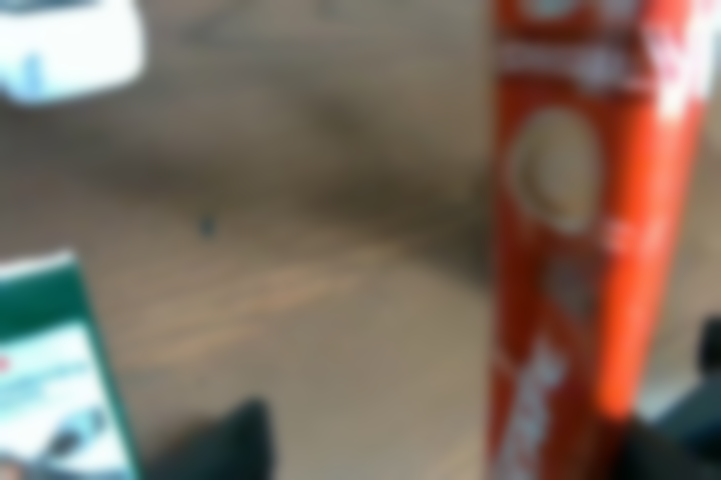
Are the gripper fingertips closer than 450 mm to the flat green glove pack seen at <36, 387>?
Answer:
yes
